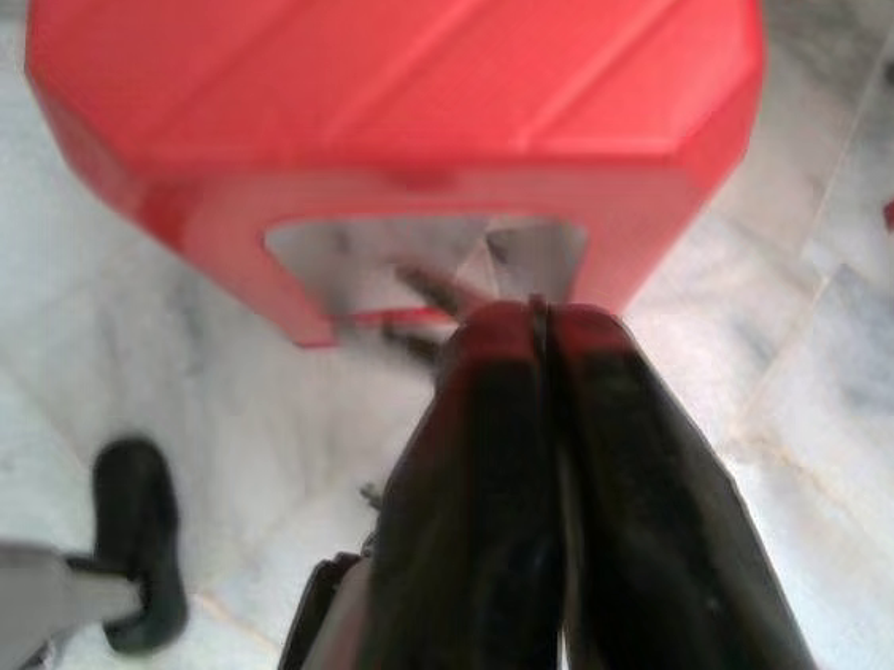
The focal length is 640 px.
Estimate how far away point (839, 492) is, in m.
0.65
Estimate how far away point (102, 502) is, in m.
0.58
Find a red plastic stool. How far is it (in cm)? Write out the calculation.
Pixel: (248, 70)
Edge pixels: (53, 126), (750, 126)
Size in pixels = 750 − 53 = 697 px
Actual size ≈ 25.4 cm
Distance from the camera = focal length × actual size ÷ size in pixels = 640 × 25.4 ÷ 697 = 23.3 cm
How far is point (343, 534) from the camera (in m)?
0.62
